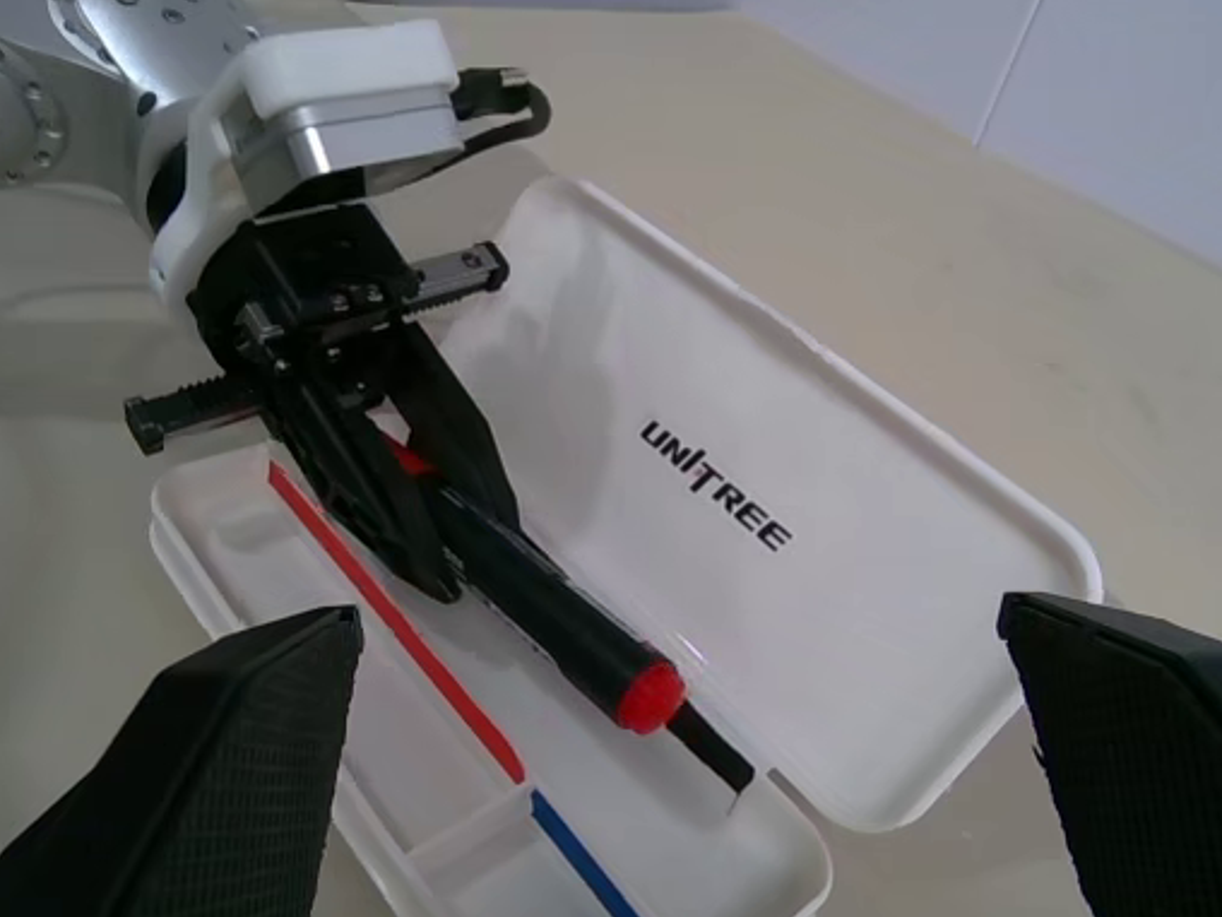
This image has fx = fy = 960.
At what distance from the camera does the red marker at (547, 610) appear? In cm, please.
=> about 24.3 cm
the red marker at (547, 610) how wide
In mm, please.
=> about 18 mm
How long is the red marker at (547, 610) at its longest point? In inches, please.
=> about 3.5 in
